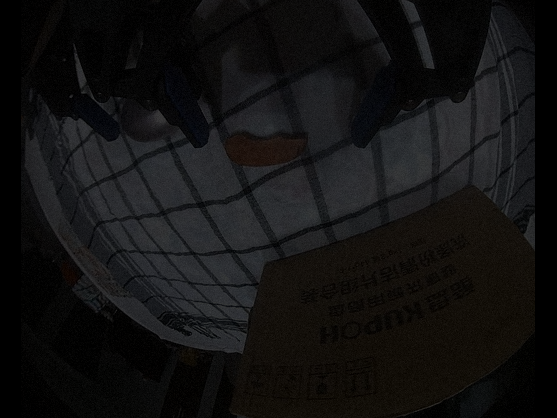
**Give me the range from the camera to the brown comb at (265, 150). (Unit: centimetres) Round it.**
about 13 cm

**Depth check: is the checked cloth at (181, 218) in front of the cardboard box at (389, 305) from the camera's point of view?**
no

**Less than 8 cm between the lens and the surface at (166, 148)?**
no

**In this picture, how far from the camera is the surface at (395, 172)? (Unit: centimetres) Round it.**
about 13 cm

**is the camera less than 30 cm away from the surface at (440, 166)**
yes

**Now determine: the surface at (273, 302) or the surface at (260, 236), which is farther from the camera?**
the surface at (260, 236)

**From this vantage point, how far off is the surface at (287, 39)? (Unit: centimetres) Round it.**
about 10 cm

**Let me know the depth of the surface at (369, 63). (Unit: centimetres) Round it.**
about 10 cm

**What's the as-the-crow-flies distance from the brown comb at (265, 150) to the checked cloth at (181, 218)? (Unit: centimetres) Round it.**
about 12 cm

